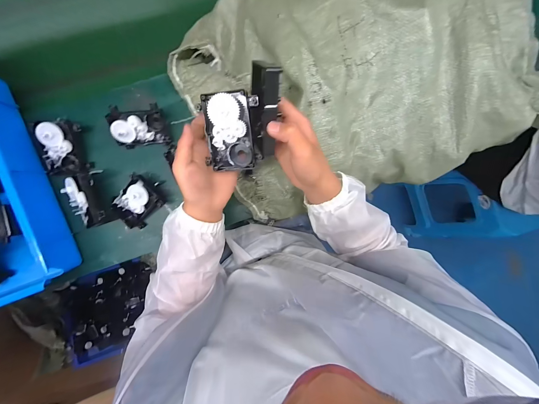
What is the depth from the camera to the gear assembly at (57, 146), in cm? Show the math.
Edge pixels: (57, 119), (70, 174)
True size across the line of sight ~ 11.1 cm
Size in the image = sqrt((70 - 57)**2 + (174 - 119)**2) = 57 px
Focal length ~ 230 px
Distance from the camera = focal length * true size / size in the image = 230 * 11.1 / 57 = 44.8 cm
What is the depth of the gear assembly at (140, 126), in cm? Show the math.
Edge pixels: (108, 125), (168, 125)
True size across the line of sight ~ 11.8 cm
Size in the image = 168 - 108 = 60 px
Distance from the camera = focal length * true size / size in the image = 230 * 11.8 / 60 = 45.2 cm
